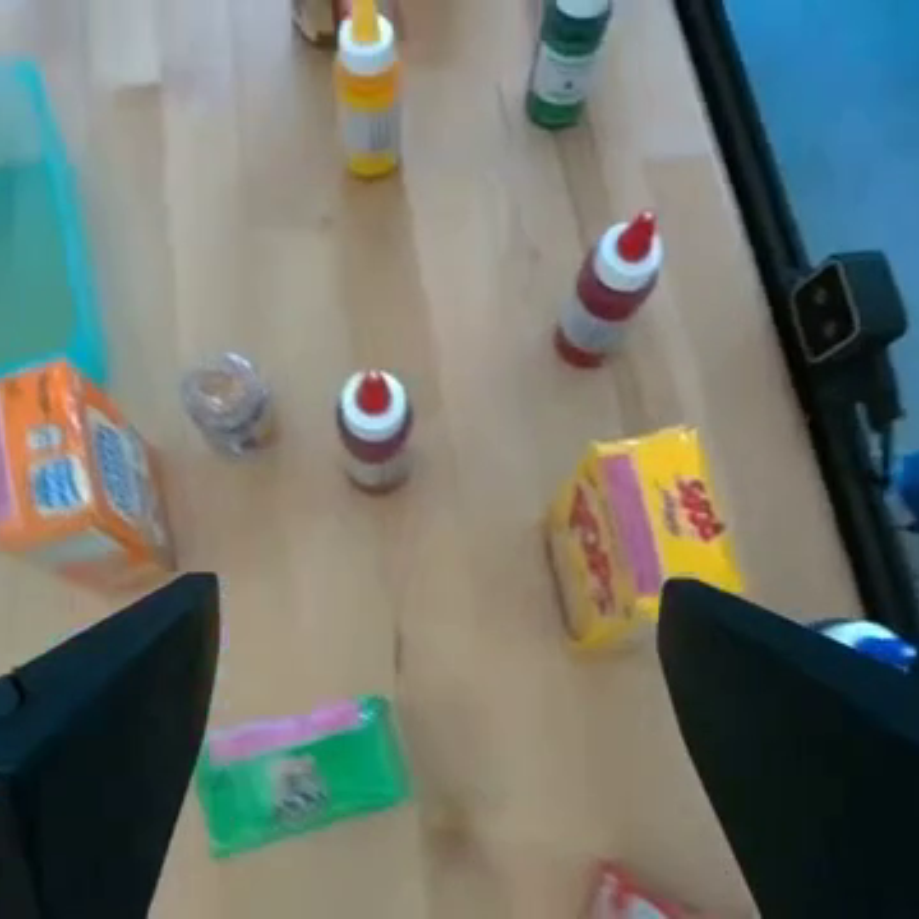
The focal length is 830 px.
From the end effector fingertips to the green carton located at column 294, row 772 it is 194 mm.
